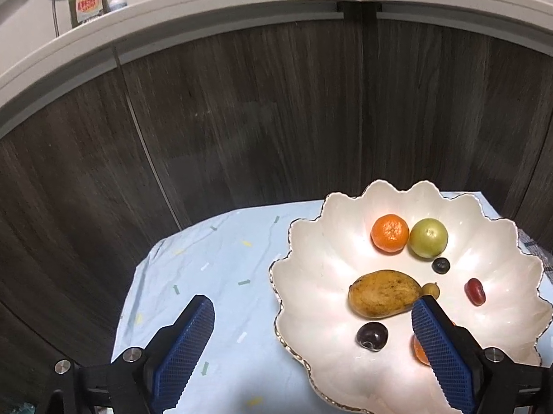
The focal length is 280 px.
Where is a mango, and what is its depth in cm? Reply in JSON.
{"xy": [382, 292], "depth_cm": 25.7}
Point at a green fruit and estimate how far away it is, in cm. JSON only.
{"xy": [427, 237], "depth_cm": 29.9}
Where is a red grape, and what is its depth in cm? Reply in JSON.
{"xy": [474, 292], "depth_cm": 26.7}
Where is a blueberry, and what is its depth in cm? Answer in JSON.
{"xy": [440, 266], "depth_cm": 30.3}
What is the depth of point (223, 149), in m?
0.430
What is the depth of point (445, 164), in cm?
48.0
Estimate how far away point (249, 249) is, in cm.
36.4
